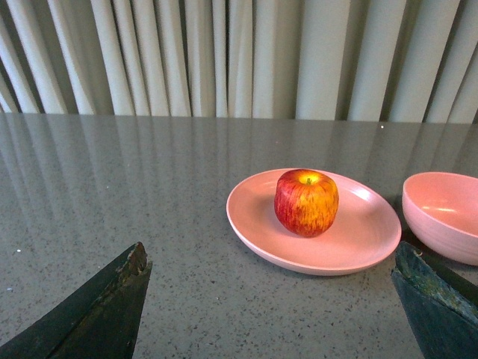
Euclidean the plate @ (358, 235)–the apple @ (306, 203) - 3 in
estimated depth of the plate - 13 in
